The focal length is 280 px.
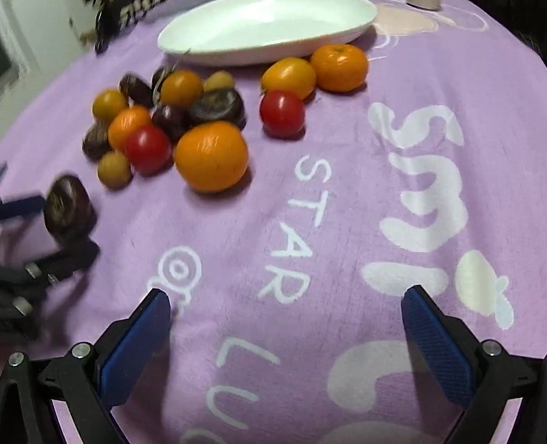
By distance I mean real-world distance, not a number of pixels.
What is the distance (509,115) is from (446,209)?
13.6 centimetres

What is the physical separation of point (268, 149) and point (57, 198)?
146 mm

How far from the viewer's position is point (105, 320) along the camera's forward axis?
125 mm

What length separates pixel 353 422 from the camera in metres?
0.087

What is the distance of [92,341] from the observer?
0.119m

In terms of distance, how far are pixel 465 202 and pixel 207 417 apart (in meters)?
0.161

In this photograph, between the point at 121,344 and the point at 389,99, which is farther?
the point at 389,99

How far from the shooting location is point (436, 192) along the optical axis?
13.2 centimetres

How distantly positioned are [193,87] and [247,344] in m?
0.180

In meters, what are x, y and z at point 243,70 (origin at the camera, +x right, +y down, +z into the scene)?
(-0.030, -0.142, 0.235)

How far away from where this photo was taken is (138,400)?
0.101m

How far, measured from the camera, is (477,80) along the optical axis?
0.604ft

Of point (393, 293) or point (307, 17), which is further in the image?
point (307, 17)

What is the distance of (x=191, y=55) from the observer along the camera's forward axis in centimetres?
21.0

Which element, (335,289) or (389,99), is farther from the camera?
(389,99)

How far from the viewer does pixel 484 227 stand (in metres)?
0.116

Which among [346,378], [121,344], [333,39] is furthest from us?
[333,39]

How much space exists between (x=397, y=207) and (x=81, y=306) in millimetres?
186

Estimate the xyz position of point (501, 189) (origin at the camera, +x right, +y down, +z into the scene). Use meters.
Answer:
(0.136, -0.018, 0.126)

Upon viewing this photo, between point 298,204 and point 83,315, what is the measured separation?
0.455ft

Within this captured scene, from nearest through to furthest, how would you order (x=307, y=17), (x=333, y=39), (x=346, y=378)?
(x=346, y=378) → (x=333, y=39) → (x=307, y=17)

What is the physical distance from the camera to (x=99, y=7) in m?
0.374

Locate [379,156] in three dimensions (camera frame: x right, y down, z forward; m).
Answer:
(0.063, -0.039, 0.154)
